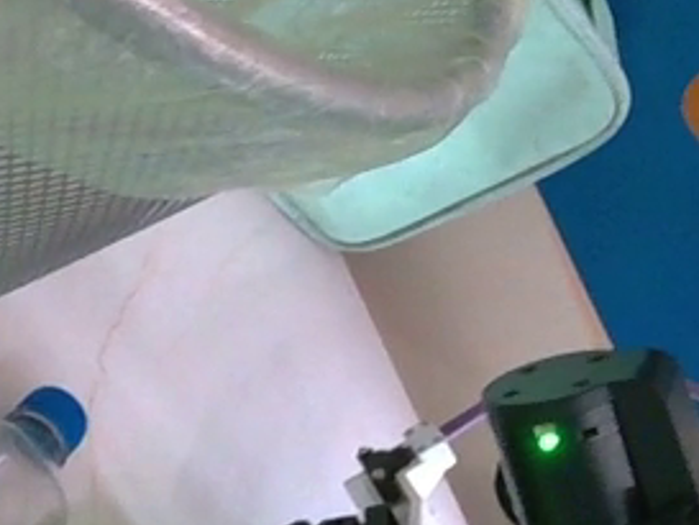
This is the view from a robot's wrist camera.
greater camera distance (the surface at 280,52, the surface at 451,83) = The surface at 451,83
the surface at 610,119 to the surface at 167,249 straight line = 26.2 cm
nearer to lens (the surface at 410,124 / the surface at 167,249) = The surface at 410,124
the surface at 439,457 camera distance = 50.0 cm
depth of the surface at 613,336 = 72.2 cm
the surface at 610,119 depth (from camera) = 60.2 cm
